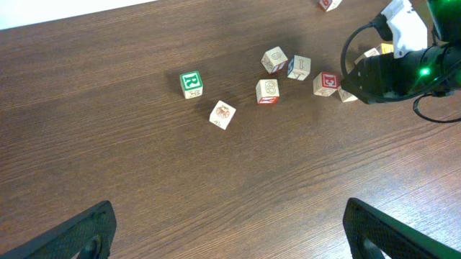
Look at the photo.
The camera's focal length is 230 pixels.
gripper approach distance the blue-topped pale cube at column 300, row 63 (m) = 0.344
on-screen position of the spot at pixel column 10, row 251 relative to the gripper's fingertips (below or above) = below
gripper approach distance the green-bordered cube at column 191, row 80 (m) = 0.293
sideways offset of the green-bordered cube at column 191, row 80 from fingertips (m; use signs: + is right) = -0.063
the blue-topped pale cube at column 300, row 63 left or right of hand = right
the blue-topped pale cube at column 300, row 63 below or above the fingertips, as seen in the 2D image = above
